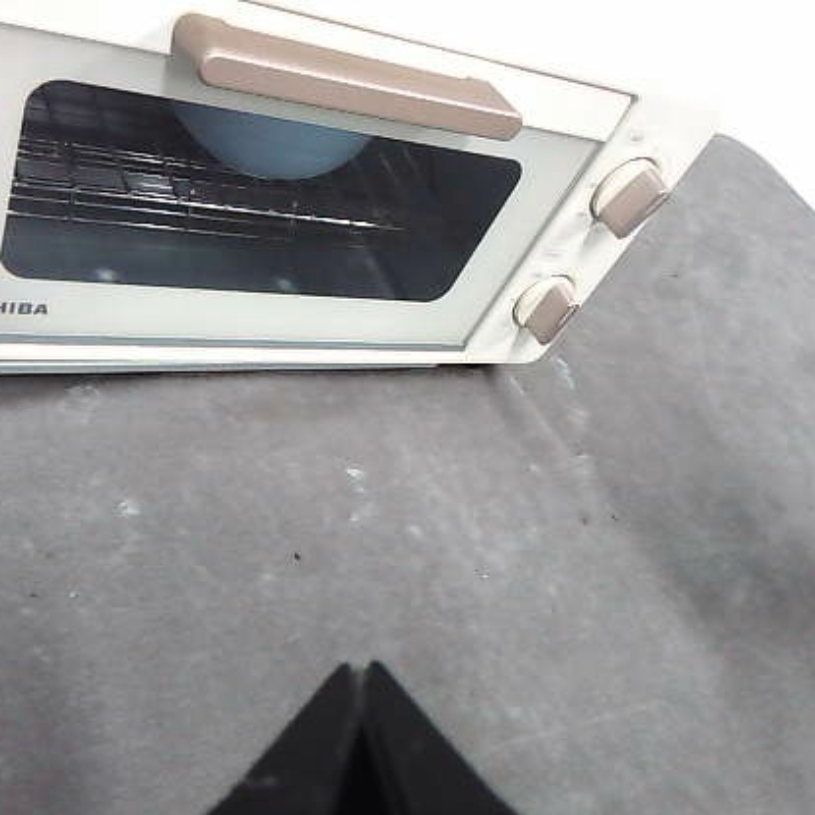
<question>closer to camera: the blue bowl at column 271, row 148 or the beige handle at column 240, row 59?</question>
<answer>It looks like the beige handle is nearer.</answer>
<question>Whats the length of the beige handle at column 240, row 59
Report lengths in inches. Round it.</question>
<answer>around 5 inches</answer>
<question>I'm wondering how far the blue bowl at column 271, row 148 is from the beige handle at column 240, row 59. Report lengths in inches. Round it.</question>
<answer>Estimated: 3 inches.</answer>
